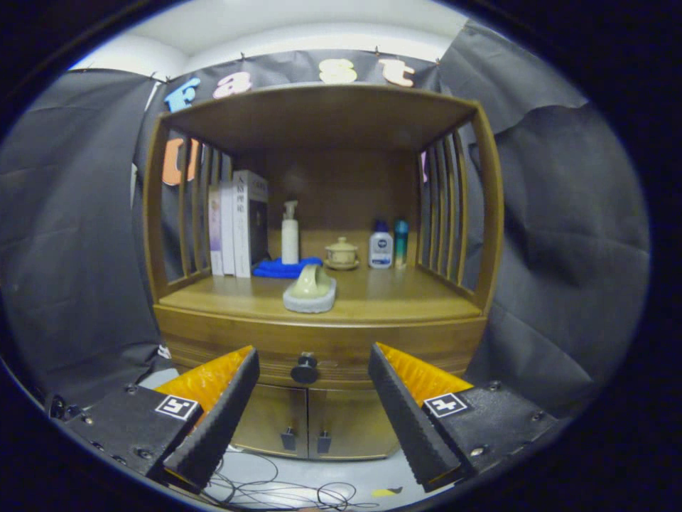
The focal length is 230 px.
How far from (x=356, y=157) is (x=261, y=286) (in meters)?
0.47

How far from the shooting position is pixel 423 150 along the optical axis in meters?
0.54

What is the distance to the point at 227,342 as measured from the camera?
0.28 metres

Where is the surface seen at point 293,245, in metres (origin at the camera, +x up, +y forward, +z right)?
(0.031, 0.584, -0.122)

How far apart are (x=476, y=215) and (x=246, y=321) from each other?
1.00 metres

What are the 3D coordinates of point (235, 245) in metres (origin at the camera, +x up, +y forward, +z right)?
(0.027, 0.470, -0.233)

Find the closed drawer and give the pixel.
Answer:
(322,348)

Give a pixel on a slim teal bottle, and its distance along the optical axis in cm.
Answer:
(401, 242), 61.7 cm

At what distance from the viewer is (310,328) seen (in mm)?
283

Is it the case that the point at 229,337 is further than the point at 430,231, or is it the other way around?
the point at 430,231

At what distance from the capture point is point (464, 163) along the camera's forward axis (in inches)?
14.31

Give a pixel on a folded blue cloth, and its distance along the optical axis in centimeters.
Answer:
(283, 268), 50.1 centimeters

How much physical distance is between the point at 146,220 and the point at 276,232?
0.39 metres

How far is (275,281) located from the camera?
454 mm

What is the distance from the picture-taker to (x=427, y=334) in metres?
0.29

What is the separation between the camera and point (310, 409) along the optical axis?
303mm

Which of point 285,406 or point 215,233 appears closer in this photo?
point 285,406

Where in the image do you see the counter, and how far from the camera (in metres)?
(408, 295), 0.390 metres

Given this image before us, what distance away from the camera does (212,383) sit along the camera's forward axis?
8.3cm

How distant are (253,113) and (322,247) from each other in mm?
438

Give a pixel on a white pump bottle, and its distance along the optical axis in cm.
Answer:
(290, 235), 57.9 cm

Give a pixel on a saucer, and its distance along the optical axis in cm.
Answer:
(342, 267), 56.7 cm

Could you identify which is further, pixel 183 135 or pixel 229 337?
pixel 183 135
